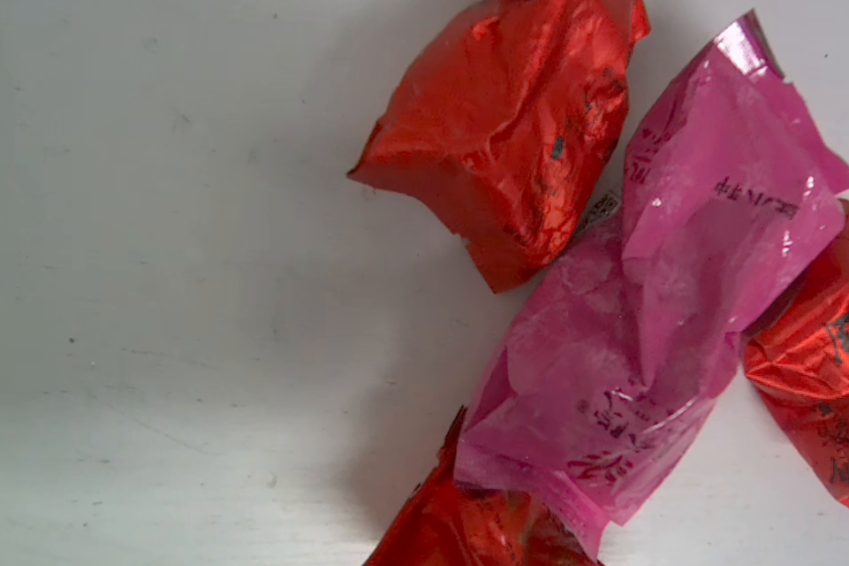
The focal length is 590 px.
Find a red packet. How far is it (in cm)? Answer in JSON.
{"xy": [840, 362], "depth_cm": 16.6}
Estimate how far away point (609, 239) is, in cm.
16.0
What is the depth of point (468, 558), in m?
0.14
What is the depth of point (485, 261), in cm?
16.2
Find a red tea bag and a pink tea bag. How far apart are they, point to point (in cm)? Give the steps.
Red tea bag: pixel (481, 561), depth ≈ 13.6 cm
Pink tea bag: pixel (610, 373), depth ≈ 13.6 cm
Gap across the image ≈ 5.0 cm
Depth gap = 13.6 - 13.6 = 0.0 cm
Total distance = √(gap across the image² + depth gap²) = √(5.0² + 0.0²) = 5.0 cm
